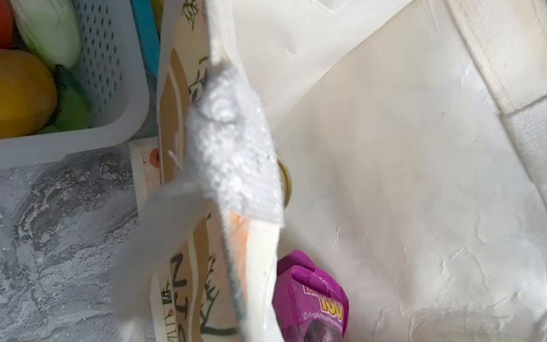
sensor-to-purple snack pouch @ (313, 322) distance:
10 inches
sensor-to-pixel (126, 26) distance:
10 inches
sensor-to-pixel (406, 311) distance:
11 inches
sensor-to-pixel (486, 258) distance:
9 inches
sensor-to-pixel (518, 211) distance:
8 inches
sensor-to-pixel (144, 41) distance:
11 inches
